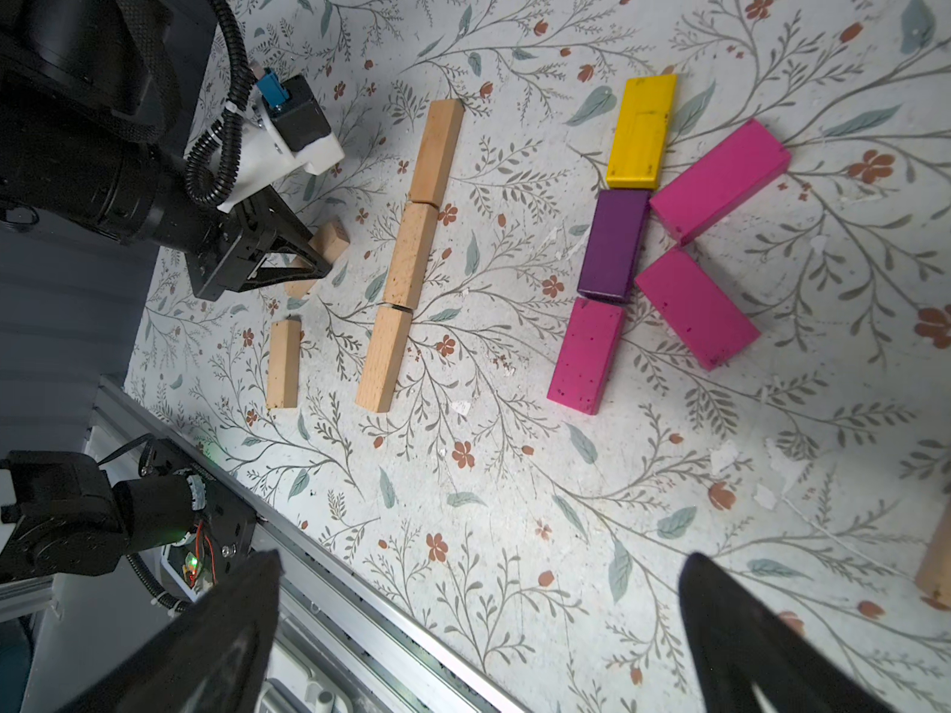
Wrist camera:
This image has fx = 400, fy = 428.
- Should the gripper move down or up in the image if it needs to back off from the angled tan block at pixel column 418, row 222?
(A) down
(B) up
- (A)
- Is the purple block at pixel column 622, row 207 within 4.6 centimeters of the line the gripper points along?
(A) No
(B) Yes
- (A)
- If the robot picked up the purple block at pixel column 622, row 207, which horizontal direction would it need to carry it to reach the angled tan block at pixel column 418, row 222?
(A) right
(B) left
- (B)
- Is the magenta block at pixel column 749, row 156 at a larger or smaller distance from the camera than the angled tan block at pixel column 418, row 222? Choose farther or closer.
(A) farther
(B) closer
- (B)
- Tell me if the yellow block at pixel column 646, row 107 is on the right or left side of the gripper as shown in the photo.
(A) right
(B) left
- (A)
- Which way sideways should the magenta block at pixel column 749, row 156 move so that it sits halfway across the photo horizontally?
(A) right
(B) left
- (B)
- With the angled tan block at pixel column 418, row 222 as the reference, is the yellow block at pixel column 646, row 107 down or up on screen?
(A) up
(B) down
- (A)
